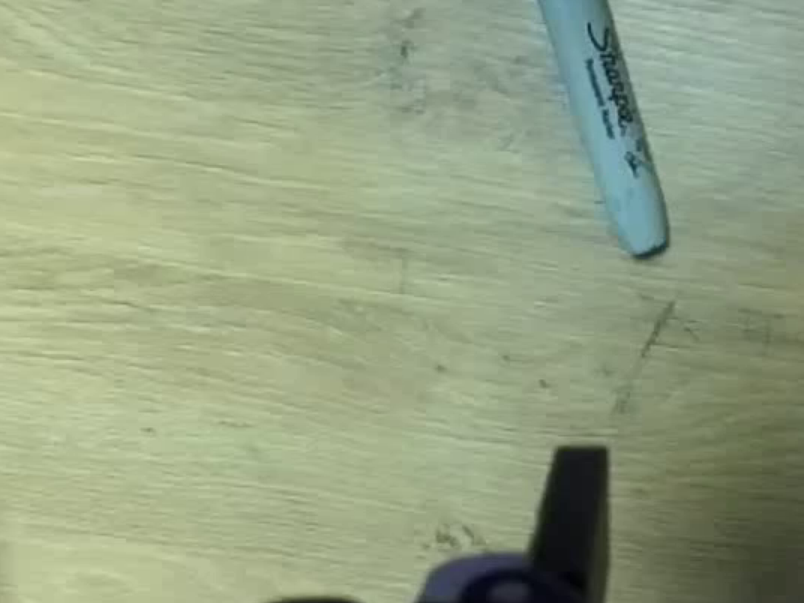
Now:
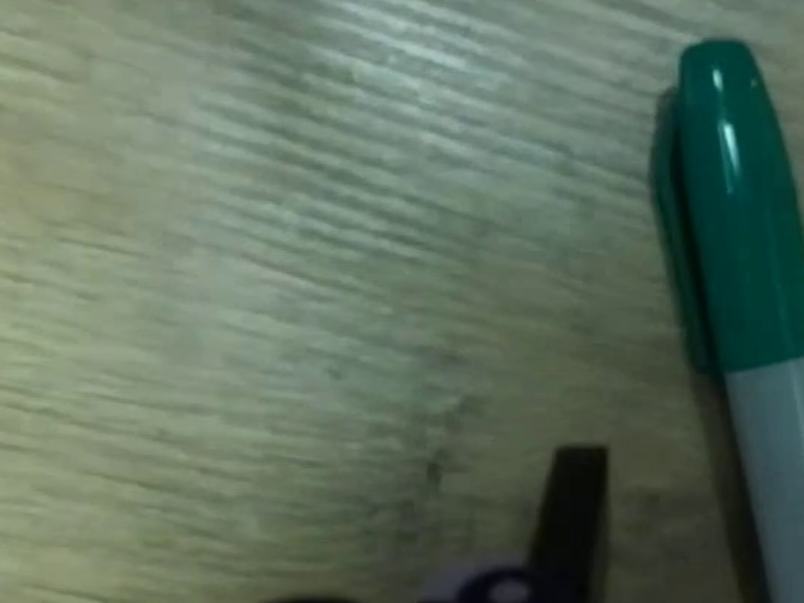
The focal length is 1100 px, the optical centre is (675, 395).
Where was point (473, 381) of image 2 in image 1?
[409, 7]
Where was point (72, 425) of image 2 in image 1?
[223, 48]
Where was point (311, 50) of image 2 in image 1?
out of view
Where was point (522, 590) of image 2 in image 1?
on the gripper
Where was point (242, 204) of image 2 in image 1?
out of view
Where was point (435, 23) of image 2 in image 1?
out of view
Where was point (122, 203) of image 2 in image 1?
out of view
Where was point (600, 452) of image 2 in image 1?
on the gripper
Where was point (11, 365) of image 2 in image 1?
[191, 20]
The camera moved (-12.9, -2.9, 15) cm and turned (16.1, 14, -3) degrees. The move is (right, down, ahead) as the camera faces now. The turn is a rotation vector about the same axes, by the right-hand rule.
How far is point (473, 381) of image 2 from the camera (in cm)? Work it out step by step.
In image 1: (409, 7)
Lens distortion: small
Without the rotation = (409, 7) rotated by (-16.1, -14, 3) degrees = (140, 292)
Parallax in x = 140 - 473 = -333 px
Pixels from centre = 140 - 675 = -535 px
Depth = (focal length * move right - pixels from centre * move ahead) / parallax = (1100 * (-12.9) - (-535) * 15) / (-333) = (-14190 - (-8025)) / (-333) = -6165 / (-333) = 18.5 cm
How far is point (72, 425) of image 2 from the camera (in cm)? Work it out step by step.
In image 1: (223, 48)
Lens distortion: small
Without the rotation = (223, 48) rotated by (-16.1, -14, 3) degrees = (-85, 312)
Parallax in x = -85 - 72 = -157 px
Pixels from centre = -85 - 675 = -760 px
Depth = (focal length * move right - pixels from centre * move ahead) / parallax = (1100 * (-12.9) - (-760) * 15) / (-157) = (-14190 - (-11400)) / (-157) = -2790 / (-157) = 17.8 cm
